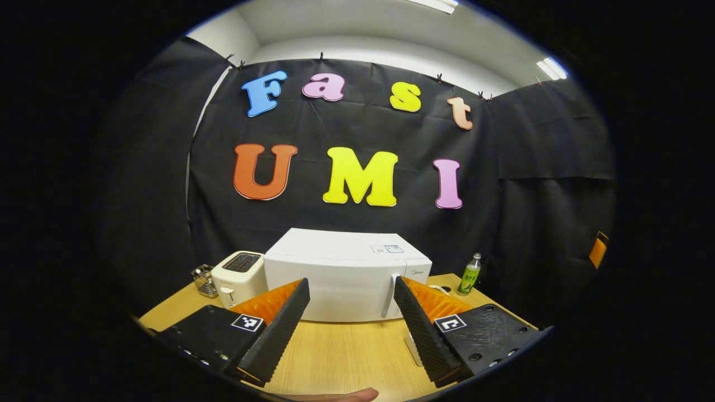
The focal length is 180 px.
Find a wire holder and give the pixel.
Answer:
(205, 281)

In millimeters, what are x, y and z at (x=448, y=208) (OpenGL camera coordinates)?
(479, -30, -833)

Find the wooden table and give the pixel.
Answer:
[347,352]

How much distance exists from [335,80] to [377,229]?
3.093ft

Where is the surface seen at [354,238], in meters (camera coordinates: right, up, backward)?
(-0.001, -0.129, -0.561)

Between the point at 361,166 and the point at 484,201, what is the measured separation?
776mm

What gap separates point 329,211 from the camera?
2.609 ft

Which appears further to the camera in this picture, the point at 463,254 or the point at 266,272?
the point at 463,254

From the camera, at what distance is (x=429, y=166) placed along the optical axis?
84.2cm

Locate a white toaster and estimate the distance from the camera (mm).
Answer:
(239, 276), 338 mm

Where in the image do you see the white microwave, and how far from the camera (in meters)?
(347,273), 0.360 meters

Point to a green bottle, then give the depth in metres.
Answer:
(470, 273), 0.499 metres

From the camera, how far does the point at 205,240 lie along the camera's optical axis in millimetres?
710

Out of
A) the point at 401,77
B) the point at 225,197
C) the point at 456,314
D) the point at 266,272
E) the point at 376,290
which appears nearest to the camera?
the point at 456,314

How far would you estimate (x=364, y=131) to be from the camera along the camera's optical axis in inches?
32.11

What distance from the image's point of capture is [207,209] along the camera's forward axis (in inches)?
27.61

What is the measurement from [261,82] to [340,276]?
1166 millimetres

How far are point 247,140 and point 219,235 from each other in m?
0.578

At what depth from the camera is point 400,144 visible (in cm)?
83.9

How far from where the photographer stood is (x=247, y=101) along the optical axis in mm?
696

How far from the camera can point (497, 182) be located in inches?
34.89

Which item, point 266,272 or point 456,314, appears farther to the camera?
point 266,272
